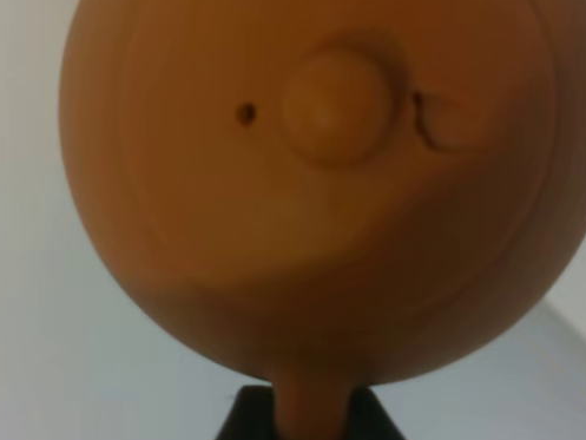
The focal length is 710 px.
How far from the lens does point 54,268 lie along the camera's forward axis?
12.55 inches

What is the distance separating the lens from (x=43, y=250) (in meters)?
0.318

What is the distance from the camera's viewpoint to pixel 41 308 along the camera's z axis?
12.54 inches

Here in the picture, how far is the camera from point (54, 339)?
321 millimetres

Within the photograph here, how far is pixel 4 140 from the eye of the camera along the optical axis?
1.032ft

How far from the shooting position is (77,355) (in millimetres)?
324

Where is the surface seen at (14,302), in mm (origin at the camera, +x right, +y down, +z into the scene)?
(-122, 36, 316)

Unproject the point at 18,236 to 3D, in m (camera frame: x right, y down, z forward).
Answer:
(-0.121, 0.007, 0.316)

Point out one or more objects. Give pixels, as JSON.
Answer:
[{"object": "teapot", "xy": [337, 161]}]

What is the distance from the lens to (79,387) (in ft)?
1.072

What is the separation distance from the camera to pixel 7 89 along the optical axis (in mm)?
313
